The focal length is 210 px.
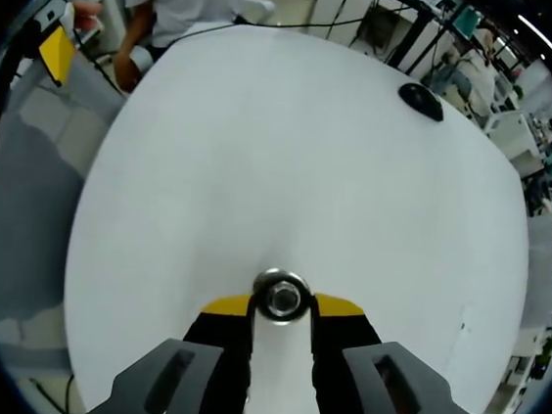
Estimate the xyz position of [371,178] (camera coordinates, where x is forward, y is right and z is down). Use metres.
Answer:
(0.228, 0.114, -0.034)

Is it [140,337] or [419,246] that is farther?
[419,246]

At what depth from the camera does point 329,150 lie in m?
0.23

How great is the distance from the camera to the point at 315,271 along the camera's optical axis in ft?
0.63

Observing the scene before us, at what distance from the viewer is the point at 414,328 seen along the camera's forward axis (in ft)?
0.62

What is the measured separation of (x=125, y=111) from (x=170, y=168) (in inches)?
5.35

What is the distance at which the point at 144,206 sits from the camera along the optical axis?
0.19 meters

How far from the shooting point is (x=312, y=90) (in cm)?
25.3

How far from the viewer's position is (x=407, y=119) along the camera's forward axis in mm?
269

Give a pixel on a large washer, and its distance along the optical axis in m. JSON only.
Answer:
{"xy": [281, 298], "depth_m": 0.124}

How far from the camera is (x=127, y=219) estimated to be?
18.0 centimetres

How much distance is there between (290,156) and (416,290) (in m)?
0.23

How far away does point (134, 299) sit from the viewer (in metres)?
0.16

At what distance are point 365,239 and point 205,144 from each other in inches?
8.00

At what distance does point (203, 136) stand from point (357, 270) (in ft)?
0.73

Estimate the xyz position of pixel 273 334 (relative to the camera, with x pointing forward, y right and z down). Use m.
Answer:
(0.172, -0.002, 0.122)

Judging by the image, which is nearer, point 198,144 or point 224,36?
point 198,144

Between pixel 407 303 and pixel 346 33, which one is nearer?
pixel 407 303
